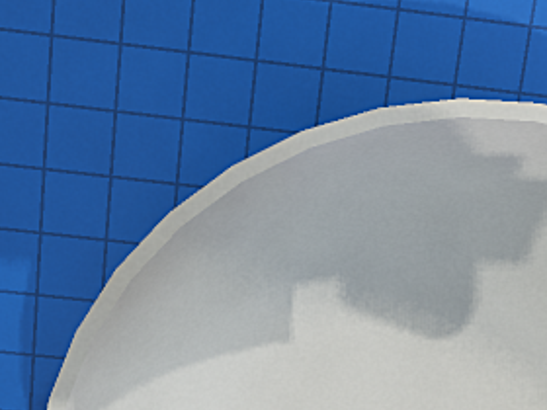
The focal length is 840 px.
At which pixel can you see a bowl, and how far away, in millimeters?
(448, 393), 180 millimeters

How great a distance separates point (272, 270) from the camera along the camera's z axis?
0.554 ft

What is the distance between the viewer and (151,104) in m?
0.174

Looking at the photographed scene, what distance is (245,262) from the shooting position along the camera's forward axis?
16.4 centimetres

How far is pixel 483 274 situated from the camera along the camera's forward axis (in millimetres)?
174

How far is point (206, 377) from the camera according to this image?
0.175 m

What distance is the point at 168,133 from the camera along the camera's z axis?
175 millimetres
